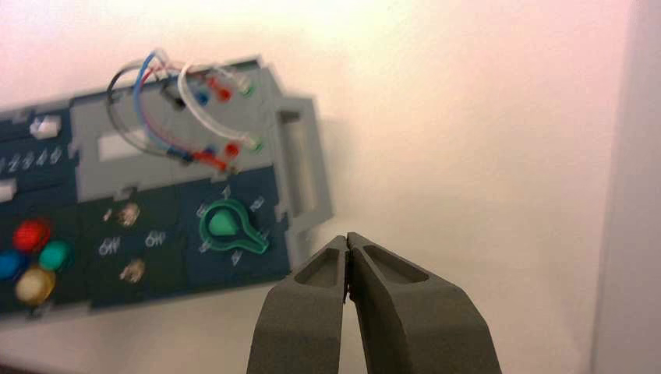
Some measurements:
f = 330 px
Pixel (214, 198) and pixel (578, 142): distance, in mm? Tell me briefly. The 3D distance between pixel (214, 198) and pixel (578, 142) comes to 341 mm.
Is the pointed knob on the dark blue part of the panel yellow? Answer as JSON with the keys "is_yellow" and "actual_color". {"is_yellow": false, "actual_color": "green"}
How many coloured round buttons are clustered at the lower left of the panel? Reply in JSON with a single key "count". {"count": 4}
Find the real distance, not the image one, between pixel (554, 350) and the box located at (157, 195). Report lengths in mm. Use a full sentence. The actual distance between pixel (554, 350) and the box located at (157, 195) is close to 390 mm.
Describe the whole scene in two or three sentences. A dark gripper reaches in from the bottom of the view, over a pale, plain surface. To the left is a grey and dark blue panel with a handle on its side, fitted with wires, coloured round buttons, switches and a green knob. The picture is somewhat blurry, and the right side is mostly empty.
what depth is pixel (172, 176) at
Report lengths in mm. Use a full sentence. Relative to the camera, pixel (172, 176) sits at a depth of 315 mm.
What is the distance between the camera and the box located at (157, 195), in mm? Use a full sentence. From the lens, the box located at (157, 195) is about 315 mm away.
